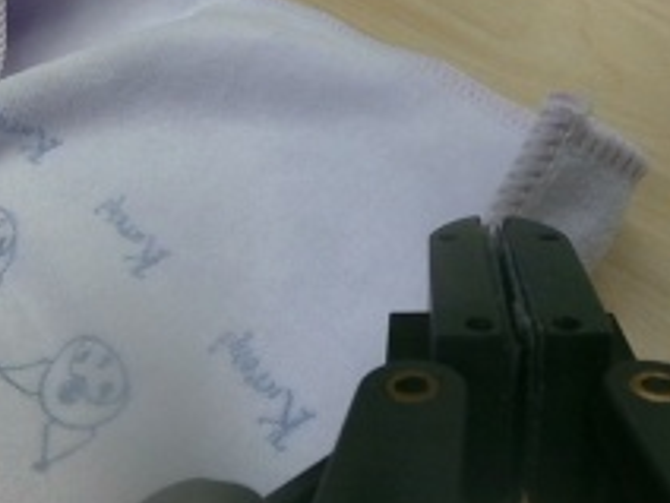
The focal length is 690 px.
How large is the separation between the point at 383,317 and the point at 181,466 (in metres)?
0.042

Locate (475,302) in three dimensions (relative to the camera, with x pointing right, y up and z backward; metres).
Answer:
(0.017, -0.006, -0.081)

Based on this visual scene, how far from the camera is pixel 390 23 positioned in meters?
0.192

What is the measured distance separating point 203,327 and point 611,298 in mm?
81

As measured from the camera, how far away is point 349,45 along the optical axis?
0.572 ft

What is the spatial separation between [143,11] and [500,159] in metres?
0.123

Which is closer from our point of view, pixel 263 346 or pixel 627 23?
pixel 263 346

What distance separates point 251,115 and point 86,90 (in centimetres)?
4.5

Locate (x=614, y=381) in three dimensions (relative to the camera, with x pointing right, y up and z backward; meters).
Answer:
(0.029, -0.013, -0.067)

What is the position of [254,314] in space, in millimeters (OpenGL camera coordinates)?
(-15, -12, -138)

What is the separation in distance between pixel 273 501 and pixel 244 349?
7.0 centimetres

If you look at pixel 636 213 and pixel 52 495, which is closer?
pixel 52 495

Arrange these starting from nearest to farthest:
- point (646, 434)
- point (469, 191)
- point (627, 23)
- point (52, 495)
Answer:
point (646, 434), point (52, 495), point (469, 191), point (627, 23)

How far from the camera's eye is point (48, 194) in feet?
0.584

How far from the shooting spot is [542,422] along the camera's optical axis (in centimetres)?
7.4

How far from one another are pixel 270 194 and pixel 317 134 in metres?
0.019

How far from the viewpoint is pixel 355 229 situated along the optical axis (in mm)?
146

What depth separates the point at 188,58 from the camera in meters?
0.182

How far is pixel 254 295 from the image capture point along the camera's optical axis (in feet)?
0.463

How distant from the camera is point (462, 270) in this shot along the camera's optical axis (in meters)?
0.088

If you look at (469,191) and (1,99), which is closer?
(469,191)

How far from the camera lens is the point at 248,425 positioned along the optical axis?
120 millimetres

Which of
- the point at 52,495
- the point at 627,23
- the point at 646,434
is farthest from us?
the point at 627,23
